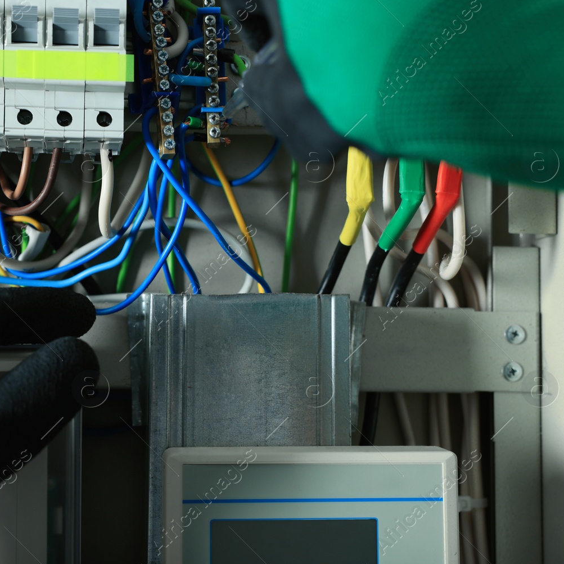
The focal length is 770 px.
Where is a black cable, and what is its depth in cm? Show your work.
Position in the image: (390, 303)
Endpoints: (365, 443), (412, 251)
Span in the image = sqrt((412 - 365)^2 + (443 - 251)^2) = 198 px
True span ≈ 9.0 cm
Depth = focal length * true span / span in the image = 770 * 9.0 / 198 = 35.0 cm
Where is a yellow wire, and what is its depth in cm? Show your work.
Position in the image: (235, 212)
Endpoints: (207, 147), (264, 291)
Span in the image = sqrt((264 - 207)^2 + (291 - 147)^2) = 155 px
True span ≈ 7.3 cm
Depth = focal length * true span / span in the image = 770 * 7.3 / 155 = 36.3 cm
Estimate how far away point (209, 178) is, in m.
0.369
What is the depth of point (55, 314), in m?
0.291
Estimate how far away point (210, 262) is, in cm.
37.8
